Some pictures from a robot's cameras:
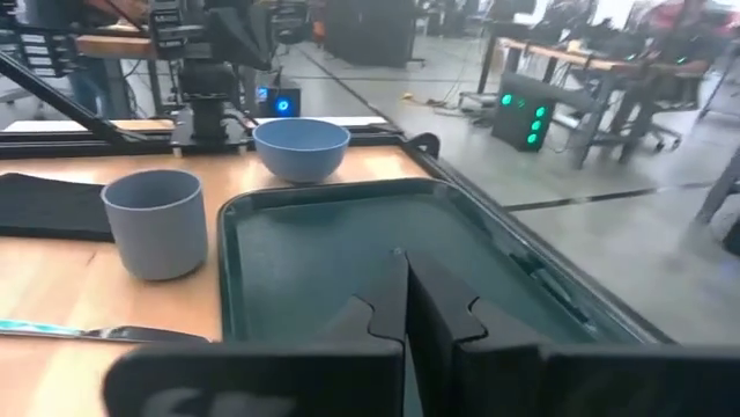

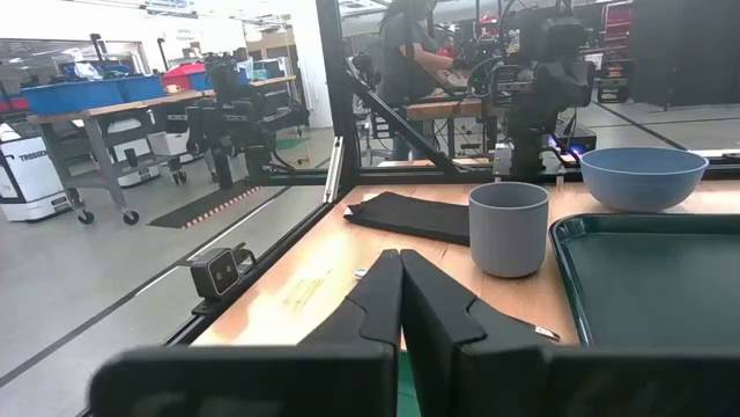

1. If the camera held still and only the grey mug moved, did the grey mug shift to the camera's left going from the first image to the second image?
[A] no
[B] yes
A
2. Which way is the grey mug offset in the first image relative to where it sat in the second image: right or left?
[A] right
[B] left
B
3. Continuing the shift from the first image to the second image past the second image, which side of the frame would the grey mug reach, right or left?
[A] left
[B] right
B
